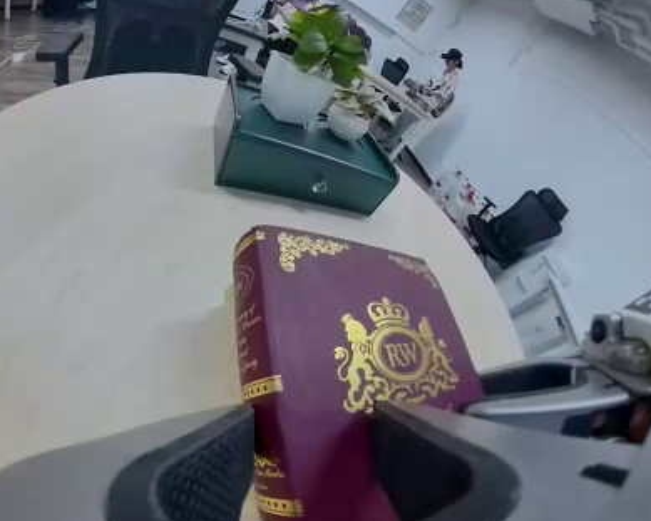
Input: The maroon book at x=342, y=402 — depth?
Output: Roughly 9.6 cm from the viewpoint.
